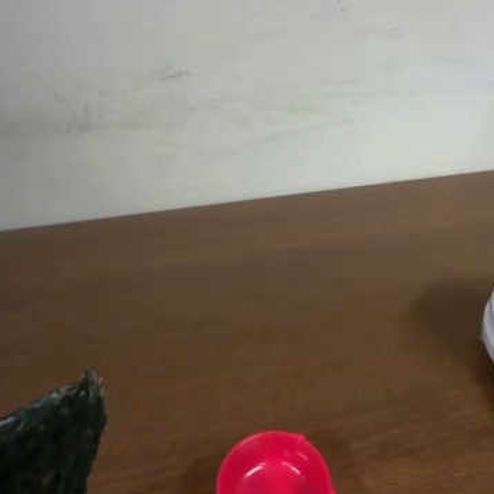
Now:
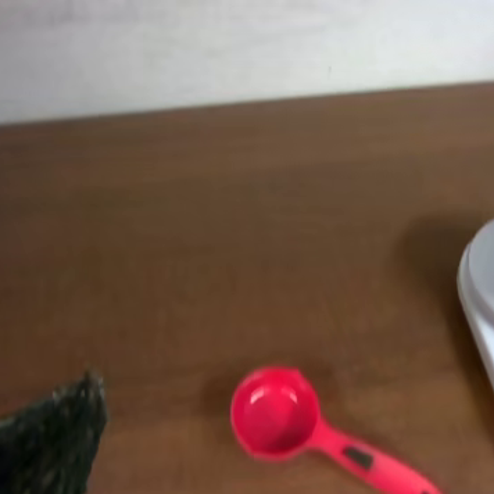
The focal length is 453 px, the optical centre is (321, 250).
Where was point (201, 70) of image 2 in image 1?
[209, 171]
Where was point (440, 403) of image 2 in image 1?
[483, 475]
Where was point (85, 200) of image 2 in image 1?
[83, 288]
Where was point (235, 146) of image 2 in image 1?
[239, 235]
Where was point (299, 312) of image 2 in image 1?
[304, 381]
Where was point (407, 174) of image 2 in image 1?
[415, 247]
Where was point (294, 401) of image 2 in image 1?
[298, 475]
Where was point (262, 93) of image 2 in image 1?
[268, 192]
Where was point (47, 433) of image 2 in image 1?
on the gripper
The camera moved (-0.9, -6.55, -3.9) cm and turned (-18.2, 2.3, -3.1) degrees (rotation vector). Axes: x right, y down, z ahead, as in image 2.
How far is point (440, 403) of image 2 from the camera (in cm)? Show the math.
Same point in image 1: (483, 475)
Lens distortion: small
Without the rotation = (483, 475) rotated by (18.2, -2.3, 3.1) degrees = (441, 321)
Disparity in y = 321 - 403 = -82 px
Pixels from centre = 321 - 250 = 71 px
Depth = (focal length · move down - pixels from centre · move ahead) / disparity = (453 · (-6.55) - 71 · (-3.9)) / (-82) = (-2967.15 - (-276.9)) / (-82) = -2690.25 / (-82) = 32.8 cm
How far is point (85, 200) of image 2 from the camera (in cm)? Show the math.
Same point in image 1: (83, 288)
Lens distortion: small
Without the rotation = (83, 288) rotated by (18.2, -2.3, 3.1) degrees = (54, 127)
Disparity in y = 127 - 200 = -73 px
Pixels from centre = 127 - 250 = -123 px
Depth = (focal length · move down - pixels from centre · move ahead) / disparity = (453 · (-6.55) - (-123) · (-3.9)) / (-73) = (-2967.15 - 479.7) / (-73) = -3446.85 / (-73) = 47.2 cm
